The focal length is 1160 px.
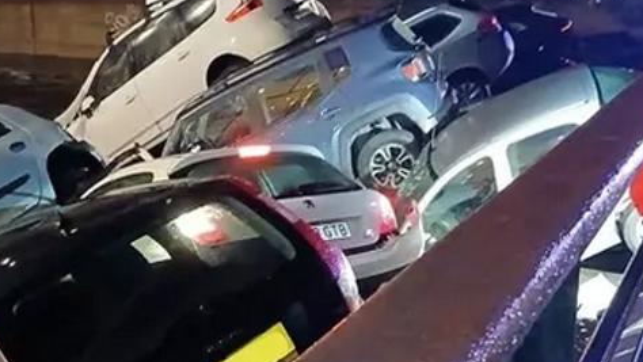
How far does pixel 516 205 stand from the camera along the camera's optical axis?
1566mm

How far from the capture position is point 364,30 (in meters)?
10.5

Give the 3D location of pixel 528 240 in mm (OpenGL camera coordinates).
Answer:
(247, -71, -1383)

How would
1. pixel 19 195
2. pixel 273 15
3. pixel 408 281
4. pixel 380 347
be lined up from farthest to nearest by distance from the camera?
pixel 273 15 > pixel 19 195 > pixel 408 281 > pixel 380 347

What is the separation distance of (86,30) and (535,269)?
2837 centimetres

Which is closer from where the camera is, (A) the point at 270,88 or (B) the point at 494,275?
(B) the point at 494,275

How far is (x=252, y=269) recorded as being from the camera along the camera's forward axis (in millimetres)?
4611

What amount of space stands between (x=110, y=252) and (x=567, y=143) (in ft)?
8.30

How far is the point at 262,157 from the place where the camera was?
8.28 m

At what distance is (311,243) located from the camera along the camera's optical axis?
4.94 m

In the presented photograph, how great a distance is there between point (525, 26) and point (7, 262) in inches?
466

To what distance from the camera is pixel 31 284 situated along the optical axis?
13.2ft

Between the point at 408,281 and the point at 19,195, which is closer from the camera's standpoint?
the point at 408,281

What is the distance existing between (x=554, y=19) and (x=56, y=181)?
796 centimetres

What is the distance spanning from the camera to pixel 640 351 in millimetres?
2715

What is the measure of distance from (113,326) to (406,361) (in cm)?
308

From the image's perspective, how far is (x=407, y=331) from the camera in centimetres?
112

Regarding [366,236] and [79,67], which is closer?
[366,236]

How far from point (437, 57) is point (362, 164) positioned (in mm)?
1334

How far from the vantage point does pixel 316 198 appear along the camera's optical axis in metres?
8.05

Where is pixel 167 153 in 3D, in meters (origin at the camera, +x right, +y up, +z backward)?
(-1.39, 0.24, -10.42)

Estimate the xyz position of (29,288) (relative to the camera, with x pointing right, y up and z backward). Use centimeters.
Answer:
(-101, -37, -401)

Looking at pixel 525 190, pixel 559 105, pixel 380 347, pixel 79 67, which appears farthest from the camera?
pixel 79 67
